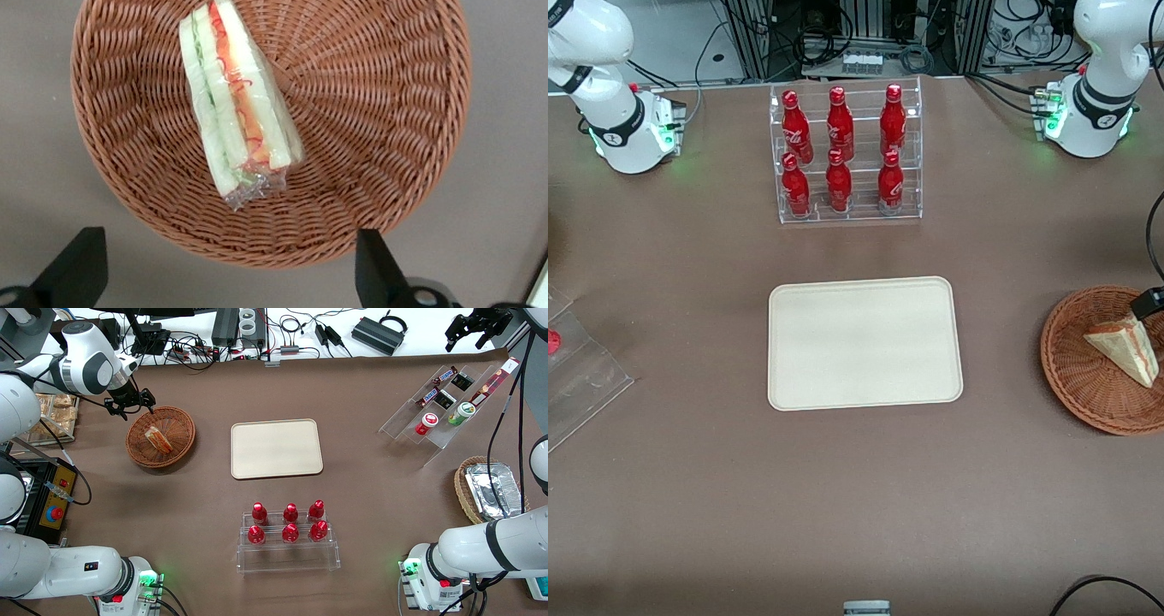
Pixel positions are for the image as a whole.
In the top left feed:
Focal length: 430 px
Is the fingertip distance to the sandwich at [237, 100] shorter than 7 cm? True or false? false
